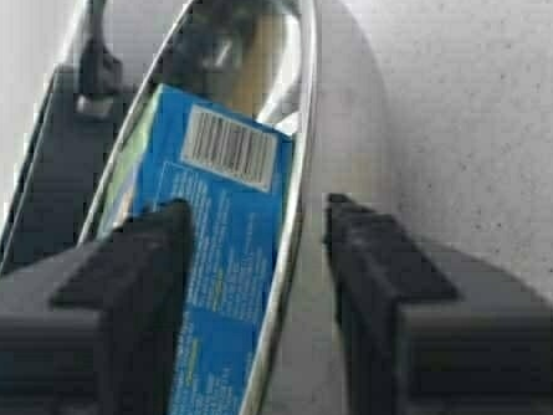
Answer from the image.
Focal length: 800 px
The distance between the lens and point (190, 47) is 35 cm.
Out of point (127, 190) and point (88, 168), the one further from the camera is point (88, 168).
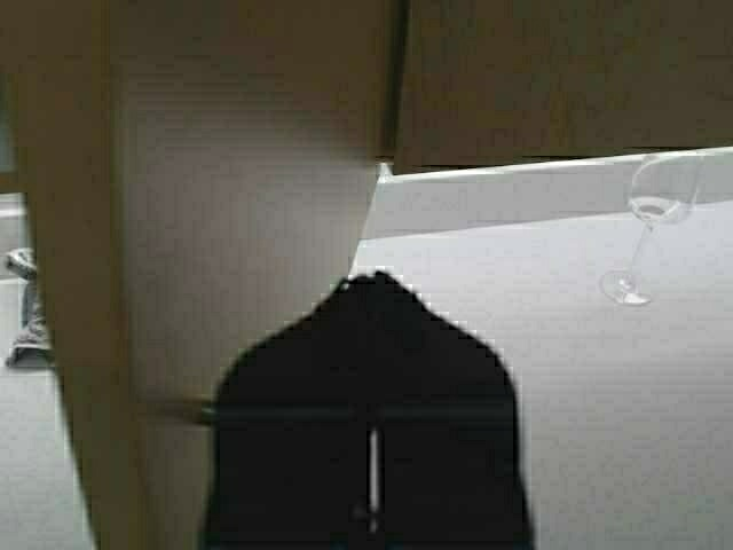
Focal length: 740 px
The distance between the lens and point (431, 256) is 98 cm.
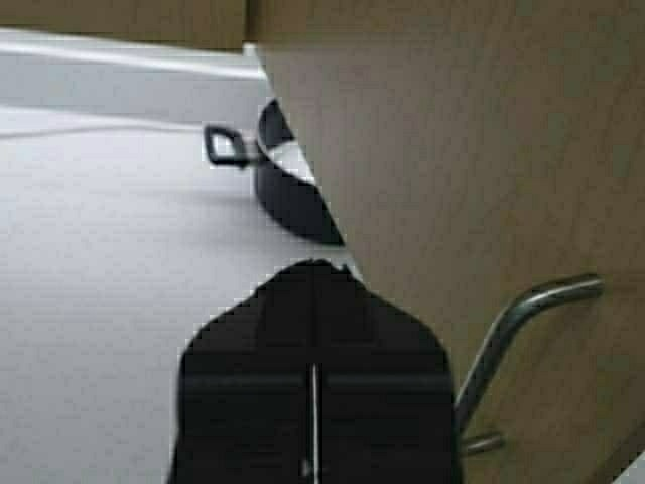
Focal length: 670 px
The distance between the lens and point (84, 294) is 76 cm.
